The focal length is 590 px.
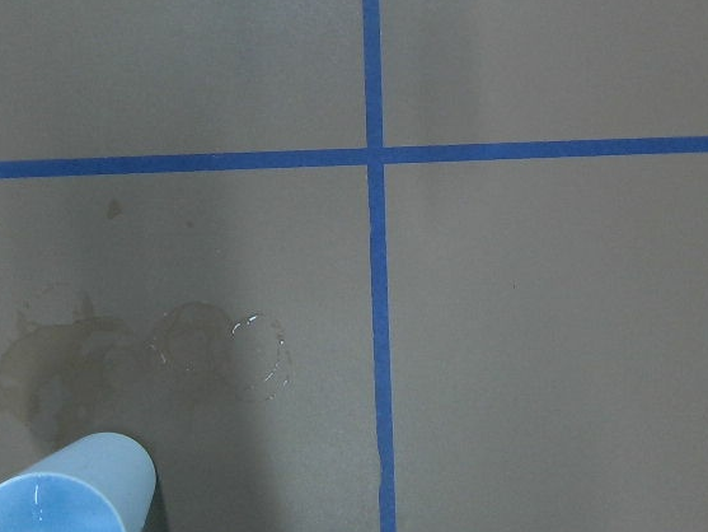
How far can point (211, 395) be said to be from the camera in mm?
358

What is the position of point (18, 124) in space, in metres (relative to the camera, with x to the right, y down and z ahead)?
(-0.194, -0.082, 0.339)

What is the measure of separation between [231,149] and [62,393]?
0.583 ft

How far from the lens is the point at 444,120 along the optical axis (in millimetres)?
350

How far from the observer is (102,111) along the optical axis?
341 millimetres

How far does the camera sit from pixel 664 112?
35.6cm

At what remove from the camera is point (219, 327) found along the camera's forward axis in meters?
0.354

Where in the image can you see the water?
(248, 325)

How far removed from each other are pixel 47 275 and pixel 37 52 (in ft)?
0.423

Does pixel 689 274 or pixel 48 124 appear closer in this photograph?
pixel 48 124

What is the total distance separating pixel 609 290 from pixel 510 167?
0.099m

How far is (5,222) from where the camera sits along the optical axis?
13.52 inches

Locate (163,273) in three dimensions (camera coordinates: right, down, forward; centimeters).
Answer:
(-11.3, 0.4, 35.0)

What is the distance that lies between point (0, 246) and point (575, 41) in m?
0.362

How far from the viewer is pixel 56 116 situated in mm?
340

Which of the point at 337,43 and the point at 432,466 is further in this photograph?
the point at 432,466

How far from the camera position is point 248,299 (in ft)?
1.161
